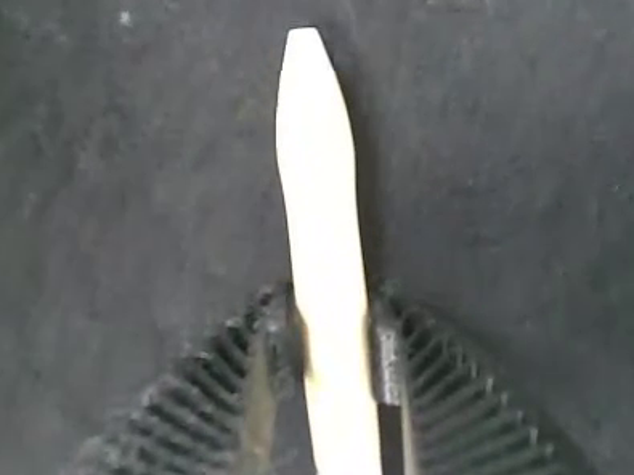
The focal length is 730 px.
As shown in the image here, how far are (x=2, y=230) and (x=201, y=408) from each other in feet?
0.175

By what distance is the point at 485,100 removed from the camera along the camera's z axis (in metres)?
0.114

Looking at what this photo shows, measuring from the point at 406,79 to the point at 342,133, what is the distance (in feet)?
0.045

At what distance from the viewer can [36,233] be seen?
0.128 meters

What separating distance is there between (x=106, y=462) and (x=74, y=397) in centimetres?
4.8

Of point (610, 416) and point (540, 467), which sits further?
point (610, 416)

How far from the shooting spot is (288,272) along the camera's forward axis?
4.96 inches

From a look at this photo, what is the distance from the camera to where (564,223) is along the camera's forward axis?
0.390ft

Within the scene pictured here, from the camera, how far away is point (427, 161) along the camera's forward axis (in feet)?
0.388

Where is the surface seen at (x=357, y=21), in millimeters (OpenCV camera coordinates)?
(6, -33, 112)

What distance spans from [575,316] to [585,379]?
0.49 inches

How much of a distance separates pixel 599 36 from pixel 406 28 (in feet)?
0.098

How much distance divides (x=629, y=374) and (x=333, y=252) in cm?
5.7

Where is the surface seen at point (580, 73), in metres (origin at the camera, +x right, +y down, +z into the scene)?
(0.041, -0.026, 0.111)

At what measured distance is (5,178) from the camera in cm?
12.6

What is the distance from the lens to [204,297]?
0.421ft

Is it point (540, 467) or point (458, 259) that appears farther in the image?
point (458, 259)

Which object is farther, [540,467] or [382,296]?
[382,296]

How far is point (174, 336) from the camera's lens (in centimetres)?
13.1

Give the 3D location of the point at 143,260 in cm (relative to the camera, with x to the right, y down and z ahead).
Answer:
(-2.9, 0.4, 12.7)

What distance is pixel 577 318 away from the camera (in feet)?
0.407
